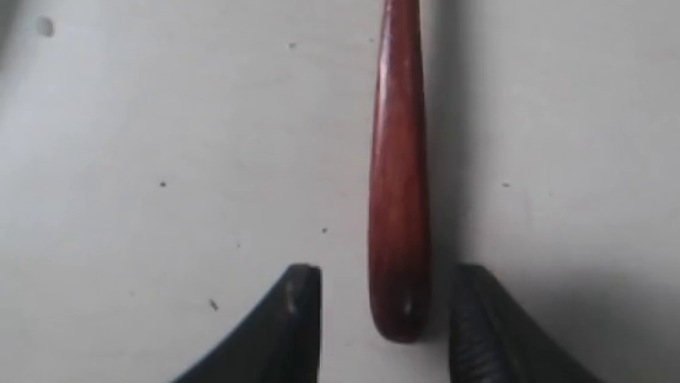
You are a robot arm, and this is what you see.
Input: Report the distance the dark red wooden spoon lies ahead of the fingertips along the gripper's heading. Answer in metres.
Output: ~0.015 meters
